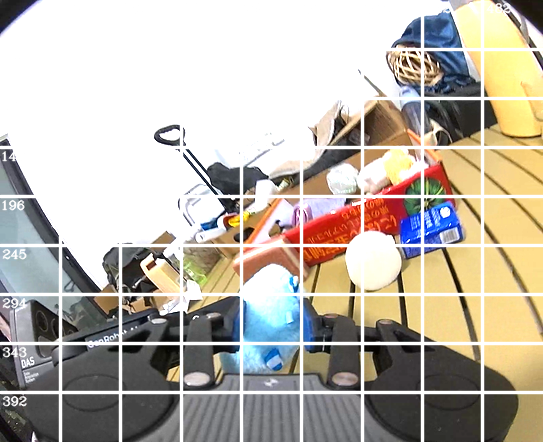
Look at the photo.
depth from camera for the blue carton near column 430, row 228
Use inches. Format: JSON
{"answer_in": 9.2}
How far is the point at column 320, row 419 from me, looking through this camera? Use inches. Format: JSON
{"answer_in": 1.7}
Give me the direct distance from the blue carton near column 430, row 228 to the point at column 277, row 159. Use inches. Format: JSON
{"answer_in": 39.3}
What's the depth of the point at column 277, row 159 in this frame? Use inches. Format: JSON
{"answer_in": 45.0}
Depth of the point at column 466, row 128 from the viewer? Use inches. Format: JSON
{"answer_in": 14.8}
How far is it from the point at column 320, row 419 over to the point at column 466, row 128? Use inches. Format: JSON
{"answer_in": 23.7}
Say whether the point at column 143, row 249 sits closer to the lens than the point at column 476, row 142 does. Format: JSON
{"answer": false}
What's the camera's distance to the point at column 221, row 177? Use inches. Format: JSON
{"answer_in": 39.9}
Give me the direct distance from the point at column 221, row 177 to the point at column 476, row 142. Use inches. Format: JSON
{"answer_in": 36.0}
